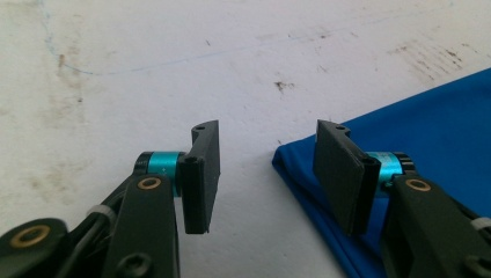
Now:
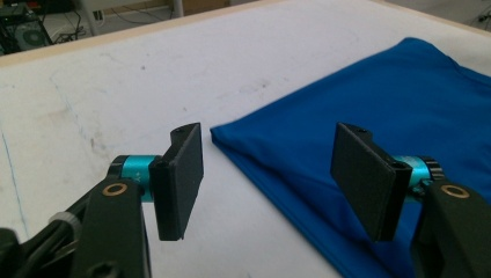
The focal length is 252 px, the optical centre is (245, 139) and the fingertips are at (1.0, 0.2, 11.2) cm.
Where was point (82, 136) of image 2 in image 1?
[49, 47]
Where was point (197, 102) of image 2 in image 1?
[227, 37]
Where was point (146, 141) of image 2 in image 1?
[143, 78]
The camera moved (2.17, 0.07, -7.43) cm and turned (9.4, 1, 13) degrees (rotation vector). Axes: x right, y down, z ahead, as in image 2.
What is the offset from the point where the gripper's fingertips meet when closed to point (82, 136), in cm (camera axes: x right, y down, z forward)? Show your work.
In image 1: (49, 47)
Lens distortion: small
Without the rotation = (49, 47) rotated by (-9.4, -1, -13) degrees = (37, 136)
Shift in x = 37 - 82 = -45 px
Pixels from centre = 37 - 245 = -208 px
Depth = (focal length × move right - pixels from centre × move ahead) / shift = (252 × 2.17 - (-208) × (-7.43)) / (-45) = (546.84 - 1545.44) / (-45) = -998.6 / (-45) = 22.2 cm
Right of the camera = (x - centre x) × depth / focal length = (82 - 245) × 22.2 / 252 = -14.4 cm
Down from the camera = (y - centre y) × depth / focal length = (136 - 139) × 22.2 / 252 = -0.3 cm
Offset = (right, down, depth) - fingertips = (-14.4, -0.3, 22.2) - (1.0, 0.2, 11.2) = (-15.4, -0.5, 11.0) cm
Would the fingertips close on that exact spot? no
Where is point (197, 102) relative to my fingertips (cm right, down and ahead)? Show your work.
In image 1: (227, 37)
Lens distortion: small
Without the rotation = (227, 37) rotated by (-9.4, -1, -13) degrees = (207, 89)
Shift in y = 89 - 102 = -13 px
Pixels from centre = 89 - 139 = -50 px
Depth = (focal length × move down - pixels from centre × move ahead) / shift = (252 × 0.07 - (-50) × (-7.43)) / (-13) = (17.64 - 371.5) / (-13) = -353.86 / (-13) = 27.2 cm
Right of the camera = (x - centre x) × depth / focal length = (197 - 245) × 27.2 / 252 = -5.2 cm
Down from the camera = (y - centre y) × depth / focal length = (102 - 139) × 27.2 / 252 = -4.0 cm
Offset = (right, down, depth) - fingertips = (-5.2, -4.0, 27.2) - (1.0, 0.2, 11.2) = (-6.2, -4.2, 16.0) cm
Would the fingertips close on that exact spot? no
